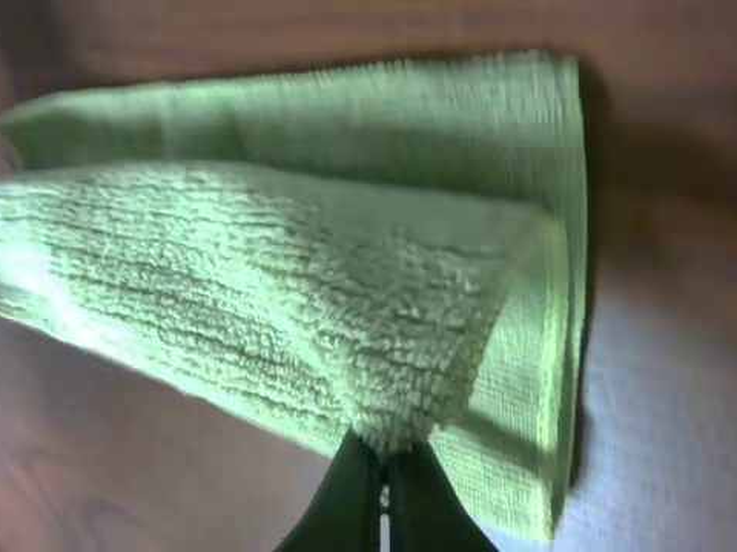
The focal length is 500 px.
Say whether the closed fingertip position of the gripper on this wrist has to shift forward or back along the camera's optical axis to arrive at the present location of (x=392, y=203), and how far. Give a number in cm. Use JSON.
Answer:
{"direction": "forward", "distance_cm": 3.2}

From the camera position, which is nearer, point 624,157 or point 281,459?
point 624,157

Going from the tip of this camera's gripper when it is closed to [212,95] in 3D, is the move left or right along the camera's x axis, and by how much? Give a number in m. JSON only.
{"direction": "left", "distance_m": 0.058}

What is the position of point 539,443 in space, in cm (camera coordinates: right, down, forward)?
(4.4, 4.4, 12.8)

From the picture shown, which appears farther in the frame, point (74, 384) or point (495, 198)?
point (74, 384)

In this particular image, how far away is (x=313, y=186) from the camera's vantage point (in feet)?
0.456

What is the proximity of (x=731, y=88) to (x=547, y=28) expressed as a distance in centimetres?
4.0

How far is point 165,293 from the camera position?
0.158 meters

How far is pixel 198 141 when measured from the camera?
19.0 cm

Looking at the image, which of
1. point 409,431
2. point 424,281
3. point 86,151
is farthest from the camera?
point 86,151

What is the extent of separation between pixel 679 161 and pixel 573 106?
0.025 meters

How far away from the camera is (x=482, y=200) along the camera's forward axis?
0.416 feet

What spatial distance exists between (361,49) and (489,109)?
44mm

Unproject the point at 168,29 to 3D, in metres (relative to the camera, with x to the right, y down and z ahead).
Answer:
(-0.076, -0.094, 0.190)

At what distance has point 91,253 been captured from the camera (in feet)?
0.572

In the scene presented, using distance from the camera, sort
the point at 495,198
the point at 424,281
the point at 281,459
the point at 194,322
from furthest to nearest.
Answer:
1. the point at 281,459
2. the point at 194,322
3. the point at 495,198
4. the point at 424,281

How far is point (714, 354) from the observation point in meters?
0.105

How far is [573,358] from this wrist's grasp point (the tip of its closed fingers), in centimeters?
5.7

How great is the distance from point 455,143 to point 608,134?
3.7 centimetres

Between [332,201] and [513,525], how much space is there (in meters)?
0.101

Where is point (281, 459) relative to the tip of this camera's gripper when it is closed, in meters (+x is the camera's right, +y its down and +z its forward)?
(-0.036, 0.039, 0.104)

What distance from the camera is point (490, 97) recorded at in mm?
122

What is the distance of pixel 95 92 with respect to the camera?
0.731 feet

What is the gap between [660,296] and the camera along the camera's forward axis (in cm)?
10.9

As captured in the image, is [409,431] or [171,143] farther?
[171,143]

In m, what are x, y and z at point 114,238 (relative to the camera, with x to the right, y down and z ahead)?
(-0.087, -0.013, 0.171)

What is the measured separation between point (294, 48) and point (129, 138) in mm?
100
